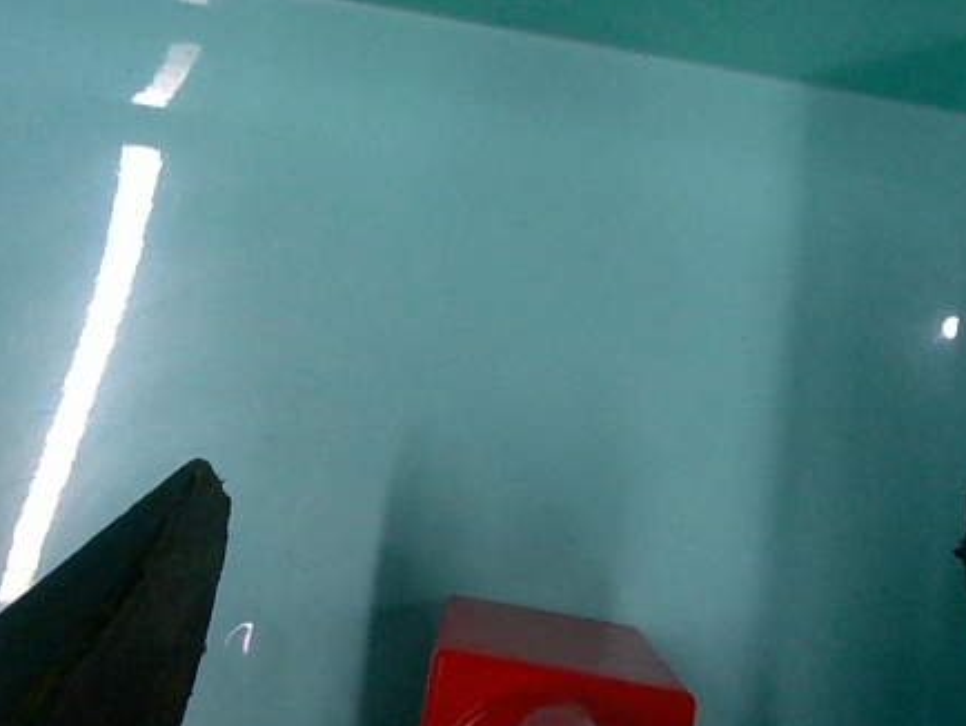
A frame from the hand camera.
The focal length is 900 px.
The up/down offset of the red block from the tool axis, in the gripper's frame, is 2.0 cm down.
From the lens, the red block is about 10.0 cm away.
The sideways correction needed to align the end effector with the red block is 0.3 cm left.
